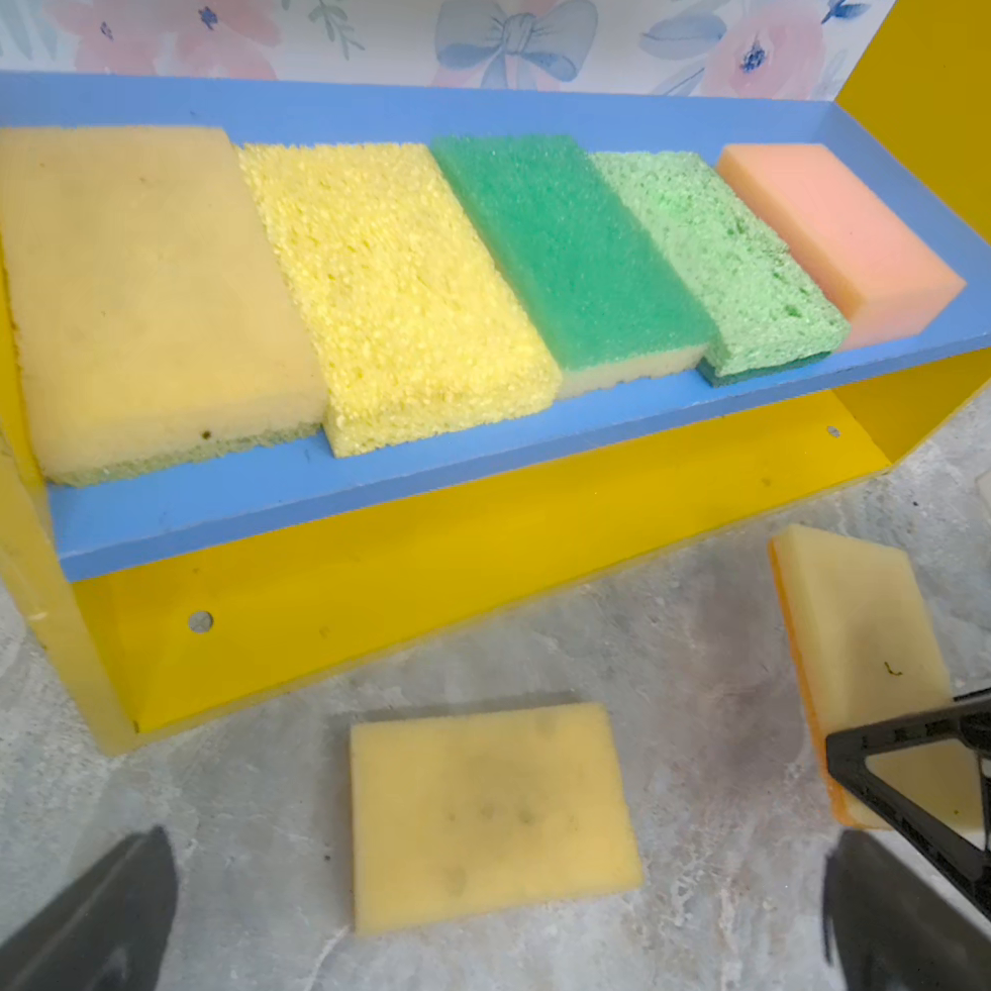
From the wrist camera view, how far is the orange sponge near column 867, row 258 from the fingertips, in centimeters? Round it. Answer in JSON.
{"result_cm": 29}
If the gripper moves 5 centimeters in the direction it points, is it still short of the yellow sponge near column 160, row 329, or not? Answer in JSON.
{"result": true}
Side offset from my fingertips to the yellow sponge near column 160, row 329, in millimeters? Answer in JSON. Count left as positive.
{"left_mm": 87}
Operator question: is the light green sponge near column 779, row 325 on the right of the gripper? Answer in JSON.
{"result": true}
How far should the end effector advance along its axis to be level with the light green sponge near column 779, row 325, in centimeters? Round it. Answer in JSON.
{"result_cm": 20}
